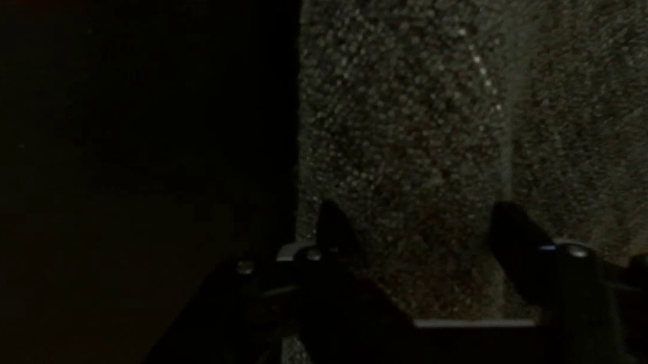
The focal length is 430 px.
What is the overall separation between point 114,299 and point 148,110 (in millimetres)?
80

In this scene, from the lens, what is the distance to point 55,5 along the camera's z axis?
0.13 m

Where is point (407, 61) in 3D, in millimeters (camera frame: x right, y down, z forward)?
(25, -36, 128)

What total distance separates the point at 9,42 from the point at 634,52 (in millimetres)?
248

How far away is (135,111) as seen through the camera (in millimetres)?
154

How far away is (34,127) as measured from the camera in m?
0.14

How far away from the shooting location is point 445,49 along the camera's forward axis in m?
0.13

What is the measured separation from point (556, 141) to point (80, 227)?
206 millimetres

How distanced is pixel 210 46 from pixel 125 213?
71 mm

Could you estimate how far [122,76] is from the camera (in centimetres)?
14.8

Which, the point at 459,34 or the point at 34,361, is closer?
the point at 459,34

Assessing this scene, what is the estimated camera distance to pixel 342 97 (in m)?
0.13

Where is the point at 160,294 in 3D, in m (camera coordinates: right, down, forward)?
(-0.068, 0.047, 0.186)

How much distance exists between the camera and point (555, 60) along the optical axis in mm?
186

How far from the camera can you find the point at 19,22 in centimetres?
13.2

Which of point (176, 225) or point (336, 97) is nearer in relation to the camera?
point (336, 97)

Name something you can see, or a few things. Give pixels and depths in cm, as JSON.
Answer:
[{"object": "blanket", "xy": [409, 104], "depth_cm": 13.2}]

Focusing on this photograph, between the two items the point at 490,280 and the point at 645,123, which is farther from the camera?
the point at 645,123
